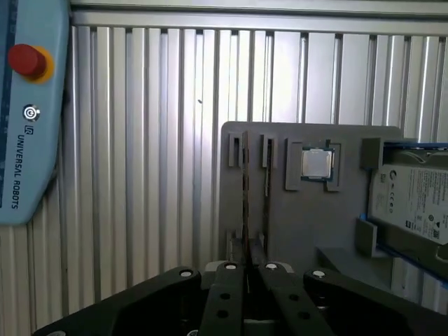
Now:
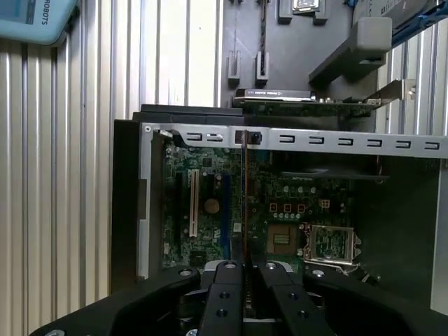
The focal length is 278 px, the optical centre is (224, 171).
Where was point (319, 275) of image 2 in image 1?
on the gripper
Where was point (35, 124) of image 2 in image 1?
[11, 296]
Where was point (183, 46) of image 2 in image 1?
[174, 212]
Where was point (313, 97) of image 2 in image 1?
hidden
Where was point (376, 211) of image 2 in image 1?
out of view
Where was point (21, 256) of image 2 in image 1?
out of view
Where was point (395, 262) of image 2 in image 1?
out of view
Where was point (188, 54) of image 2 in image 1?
[181, 221]
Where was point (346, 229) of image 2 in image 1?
out of view
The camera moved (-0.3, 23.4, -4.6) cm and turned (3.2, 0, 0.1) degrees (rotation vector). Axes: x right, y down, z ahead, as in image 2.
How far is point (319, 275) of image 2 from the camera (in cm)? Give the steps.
Match in image 1: it moves with the camera, so can't triangulate
Estimated depth ≈ 11.3 cm
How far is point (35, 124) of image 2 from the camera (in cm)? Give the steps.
Match in image 1: (11, 296)
Lens distortion: small
With the camera's turn undone = (11, 296) rotated by (-3.2, 0, -0.1) degrees = (5, 316)
Parallax in y = 316 − 124 = 192 px
Pixels from centre = 316 − 171 = 145 px
Depth = (focal length × move down − pixels from centre × move ahead) / parallax = (278 × 23.4 − 145 × (-4.6)) / 192 = (6505.2 − (-667)) / 192 = 7172.2 / 192 = 37.4 cm
